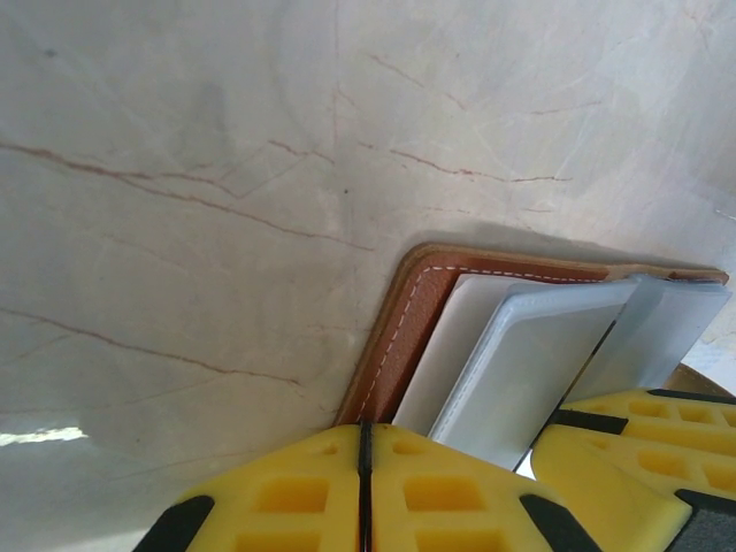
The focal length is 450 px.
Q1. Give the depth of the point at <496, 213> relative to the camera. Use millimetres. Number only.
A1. 81

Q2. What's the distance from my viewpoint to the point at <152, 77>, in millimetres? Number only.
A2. 43

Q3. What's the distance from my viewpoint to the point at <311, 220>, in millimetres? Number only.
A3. 62

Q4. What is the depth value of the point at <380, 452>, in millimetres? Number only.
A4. 75

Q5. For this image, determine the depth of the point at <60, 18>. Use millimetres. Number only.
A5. 38

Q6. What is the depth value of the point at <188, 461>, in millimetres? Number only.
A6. 75

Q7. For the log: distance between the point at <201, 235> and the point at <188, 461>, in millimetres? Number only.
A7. 42

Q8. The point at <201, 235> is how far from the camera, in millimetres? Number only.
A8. 55

